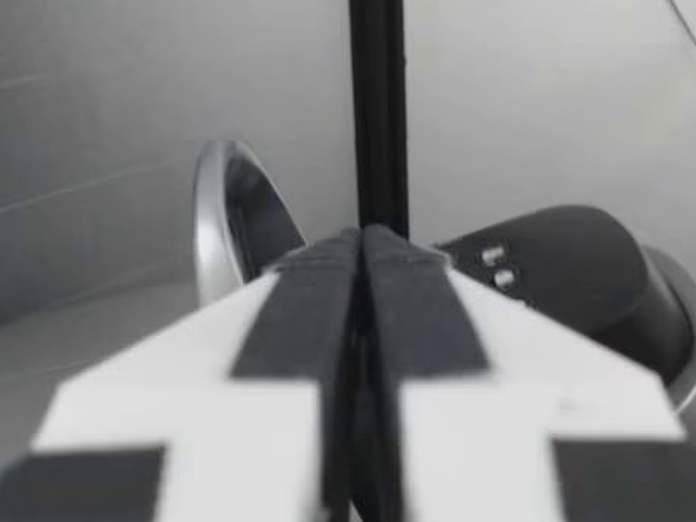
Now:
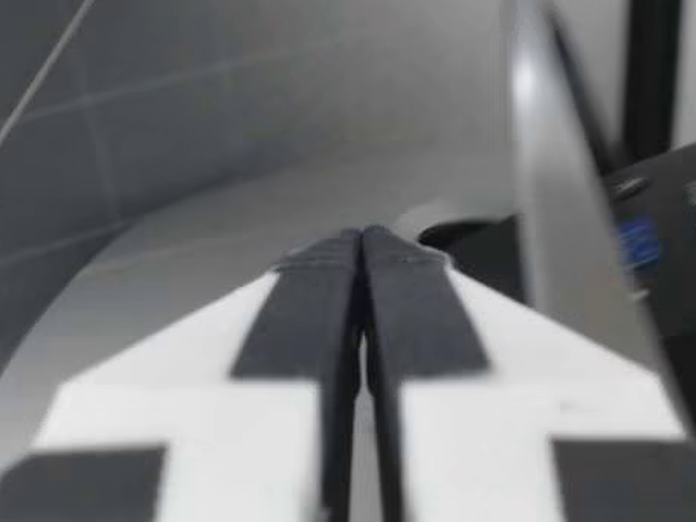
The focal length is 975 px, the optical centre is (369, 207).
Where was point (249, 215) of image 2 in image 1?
[3, 359]
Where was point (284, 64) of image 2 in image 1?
[33, 213]
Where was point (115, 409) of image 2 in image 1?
on the gripper
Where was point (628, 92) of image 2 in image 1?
[361, 215]
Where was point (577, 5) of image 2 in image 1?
[308, 142]
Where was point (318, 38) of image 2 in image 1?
[64, 188]
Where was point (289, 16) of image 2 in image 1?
[34, 169]
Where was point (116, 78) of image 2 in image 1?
out of view
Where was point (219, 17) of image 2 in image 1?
out of view
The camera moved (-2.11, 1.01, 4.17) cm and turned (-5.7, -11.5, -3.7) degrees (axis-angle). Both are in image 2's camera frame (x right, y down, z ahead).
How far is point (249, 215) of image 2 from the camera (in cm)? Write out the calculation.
In image 1: (3, 359)
Lens distortion: small
With the camera's turn undone = (3, 359) rotated by (5.7, 11.5, 3.7) degrees = (210, 239)
Shift in x = 210 - 249 = -39 px
Pixels from centre = 210 - 369 = -159 px
Depth = (focal length × move right - pixels from centre × move ahead) / shift = (975 × (-2.11) - (-159) × 4.17) / (-39) = (-2057.25 - (-663.03)) / (-39) = -1394.22 / (-39) = 35.7 cm
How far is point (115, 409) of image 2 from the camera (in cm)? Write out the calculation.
In image 1: it moves with the camera, so can't triangulate
Depth ≈ 6.5 cm
